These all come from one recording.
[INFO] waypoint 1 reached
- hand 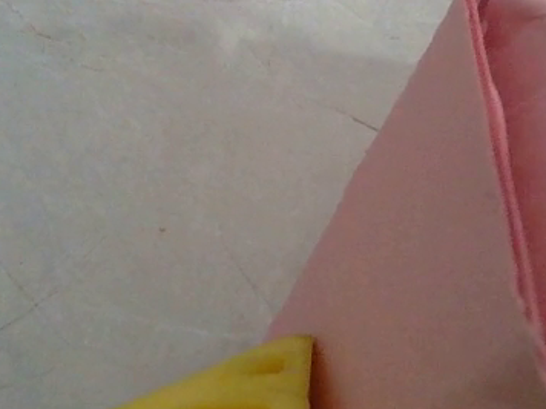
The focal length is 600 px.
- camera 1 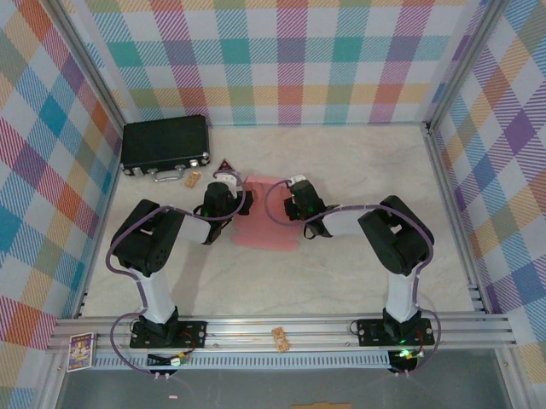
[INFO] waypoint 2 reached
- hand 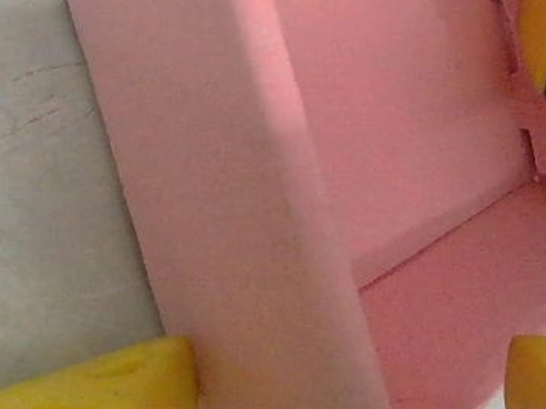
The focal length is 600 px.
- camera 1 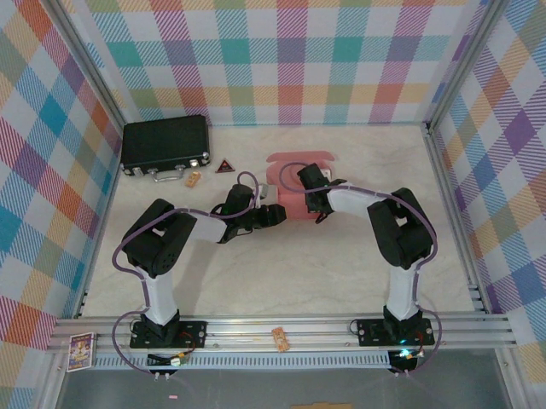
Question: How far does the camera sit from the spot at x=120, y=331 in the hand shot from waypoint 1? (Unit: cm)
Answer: The camera sees the spot at x=120, y=331 in the hand shot from waypoint 1 at a depth of 13 centimeters.

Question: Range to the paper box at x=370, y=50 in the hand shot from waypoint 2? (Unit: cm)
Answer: The paper box at x=370, y=50 in the hand shot from waypoint 2 sits 15 centimeters from the camera.

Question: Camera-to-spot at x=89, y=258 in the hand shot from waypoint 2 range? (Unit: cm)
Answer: The camera is separated from the spot at x=89, y=258 in the hand shot from waypoint 2 by 10 centimeters.

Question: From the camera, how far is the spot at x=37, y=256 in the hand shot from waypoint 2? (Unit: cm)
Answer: Along the camera's viewing axis, the spot at x=37, y=256 in the hand shot from waypoint 2 is 10 centimeters out.

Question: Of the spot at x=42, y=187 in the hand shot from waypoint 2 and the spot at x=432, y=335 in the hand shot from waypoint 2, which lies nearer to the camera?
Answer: Out of the spot at x=42, y=187 in the hand shot from waypoint 2 and the spot at x=432, y=335 in the hand shot from waypoint 2, closest to the camera is the spot at x=42, y=187 in the hand shot from waypoint 2.

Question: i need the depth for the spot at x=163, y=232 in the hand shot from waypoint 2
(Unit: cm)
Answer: Judging by eye, the spot at x=163, y=232 in the hand shot from waypoint 2 is 9 centimeters from the camera.

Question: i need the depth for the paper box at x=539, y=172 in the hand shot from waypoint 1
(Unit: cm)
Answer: The distance between the camera and the paper box at x=539, y=172 in the hand shot from waypoint 1 comes out to 7 centimeters.

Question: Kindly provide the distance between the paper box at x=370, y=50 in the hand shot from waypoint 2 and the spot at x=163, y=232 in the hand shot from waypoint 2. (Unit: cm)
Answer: The estimated distance from the spot at x=163, y=232 in the hand shot from waypoint 2 to the paper box at x=370, y=50 in the hand shot from waypoint 2 is 8 centimeters.

